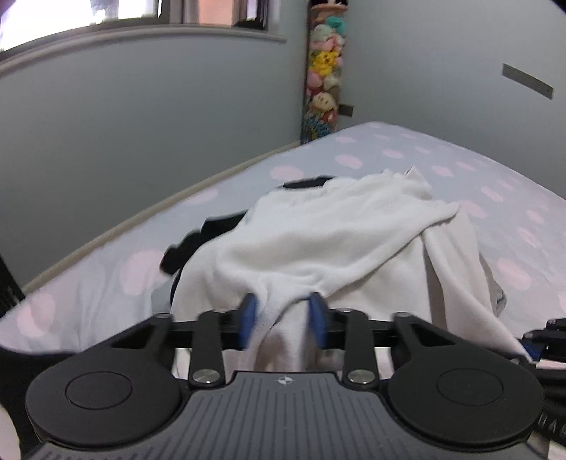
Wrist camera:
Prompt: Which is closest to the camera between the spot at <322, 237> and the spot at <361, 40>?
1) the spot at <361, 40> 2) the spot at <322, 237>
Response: 2

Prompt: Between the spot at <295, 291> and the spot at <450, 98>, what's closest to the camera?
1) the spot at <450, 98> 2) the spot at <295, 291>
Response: 2

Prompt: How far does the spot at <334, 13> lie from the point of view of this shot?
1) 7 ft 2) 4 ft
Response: 2

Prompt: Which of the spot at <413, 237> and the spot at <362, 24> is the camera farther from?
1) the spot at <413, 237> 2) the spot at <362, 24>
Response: 2

